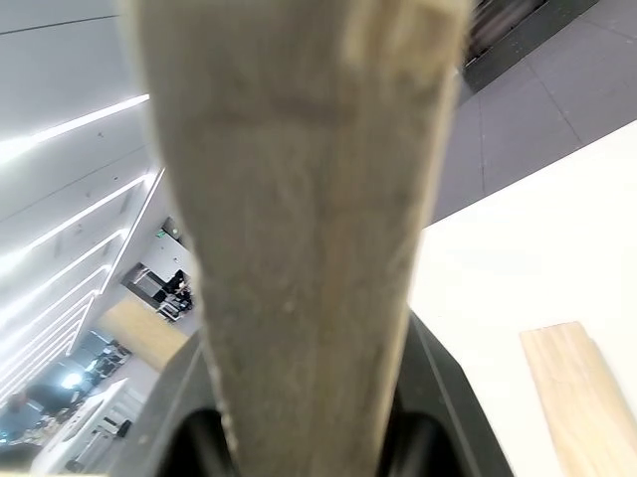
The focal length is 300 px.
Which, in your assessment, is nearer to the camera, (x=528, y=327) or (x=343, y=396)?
(x=343, y=396)

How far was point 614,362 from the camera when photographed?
213 mm

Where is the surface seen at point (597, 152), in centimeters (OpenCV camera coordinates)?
(32.1, -11.8, 34.3)

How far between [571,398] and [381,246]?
24.6 centimetres

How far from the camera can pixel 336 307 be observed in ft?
0.168

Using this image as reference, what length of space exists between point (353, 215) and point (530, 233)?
0.384m

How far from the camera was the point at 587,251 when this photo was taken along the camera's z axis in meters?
0.277

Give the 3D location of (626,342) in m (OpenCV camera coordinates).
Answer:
(0.224, 0.063, 0.215)

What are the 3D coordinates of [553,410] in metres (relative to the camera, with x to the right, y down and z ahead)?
(0.164, 0.108, 0.208)

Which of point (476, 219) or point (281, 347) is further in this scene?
point (476, 219)

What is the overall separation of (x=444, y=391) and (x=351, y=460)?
0.93 inches

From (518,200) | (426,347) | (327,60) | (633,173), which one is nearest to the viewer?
(327,60)

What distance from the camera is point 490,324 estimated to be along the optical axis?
0.319 meters

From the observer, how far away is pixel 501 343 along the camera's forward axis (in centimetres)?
29.7

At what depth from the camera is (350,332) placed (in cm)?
5.3

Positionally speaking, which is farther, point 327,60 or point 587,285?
point 587,285

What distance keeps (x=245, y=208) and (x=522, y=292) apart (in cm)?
34.5

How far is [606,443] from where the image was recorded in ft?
0.575

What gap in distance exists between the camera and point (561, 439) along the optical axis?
19.3 cm

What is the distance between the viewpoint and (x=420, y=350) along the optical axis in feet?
0.227

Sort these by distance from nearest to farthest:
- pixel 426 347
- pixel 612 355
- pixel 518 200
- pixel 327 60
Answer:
1. pixel 327 60
2. pixel 426 347
3. pixel 612 355
4. pixel 518 200

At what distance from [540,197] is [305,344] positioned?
42.5 cm
